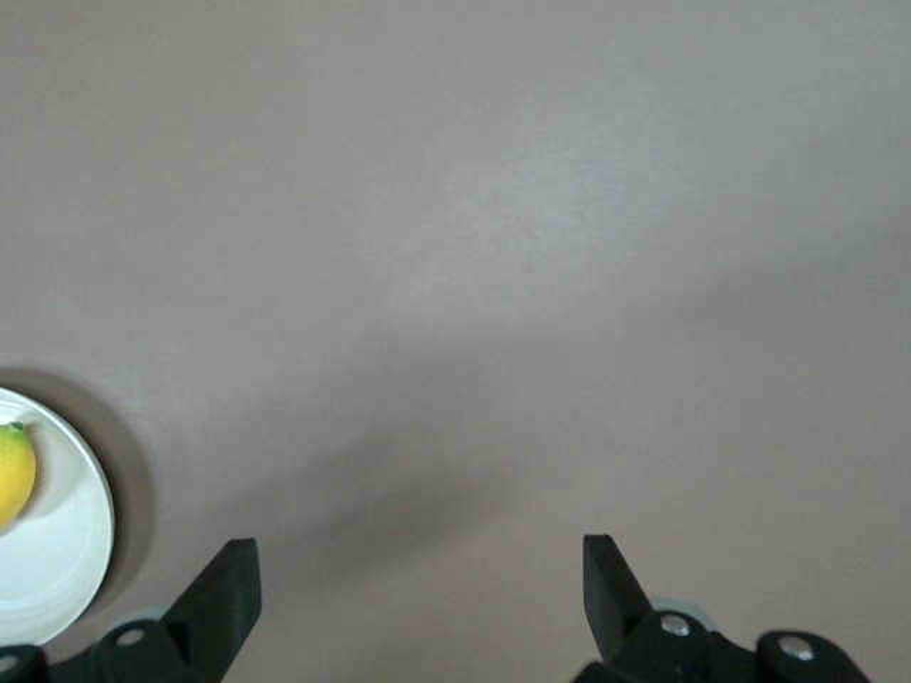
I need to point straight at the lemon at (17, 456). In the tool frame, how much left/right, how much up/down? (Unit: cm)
left: 28.3, down: 3.9
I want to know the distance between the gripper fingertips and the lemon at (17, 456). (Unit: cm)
35.0
